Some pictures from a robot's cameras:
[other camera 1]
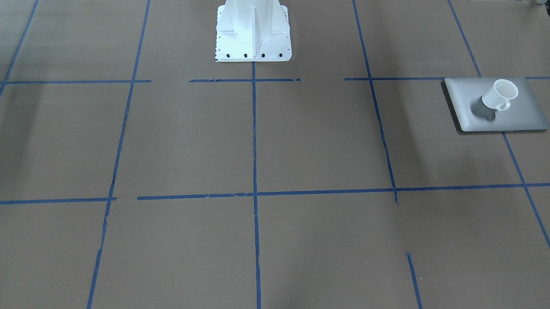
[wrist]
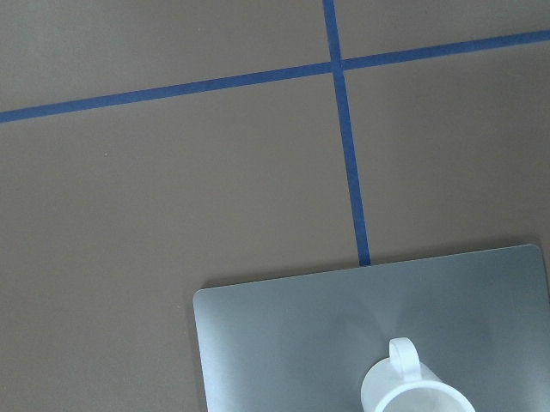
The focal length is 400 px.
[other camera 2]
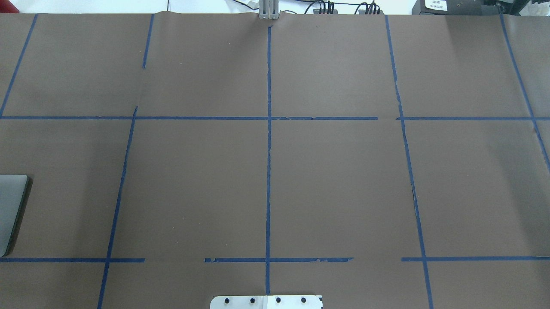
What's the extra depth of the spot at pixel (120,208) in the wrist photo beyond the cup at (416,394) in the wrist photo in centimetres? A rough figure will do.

6

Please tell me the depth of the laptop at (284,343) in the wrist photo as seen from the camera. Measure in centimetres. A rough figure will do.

35

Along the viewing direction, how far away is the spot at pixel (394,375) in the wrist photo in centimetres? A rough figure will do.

31

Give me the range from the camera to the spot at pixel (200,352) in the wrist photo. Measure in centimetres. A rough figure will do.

36

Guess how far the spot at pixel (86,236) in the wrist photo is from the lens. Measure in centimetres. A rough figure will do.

36

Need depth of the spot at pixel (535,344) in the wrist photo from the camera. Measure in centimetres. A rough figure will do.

34

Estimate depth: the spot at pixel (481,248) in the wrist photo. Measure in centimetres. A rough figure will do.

35

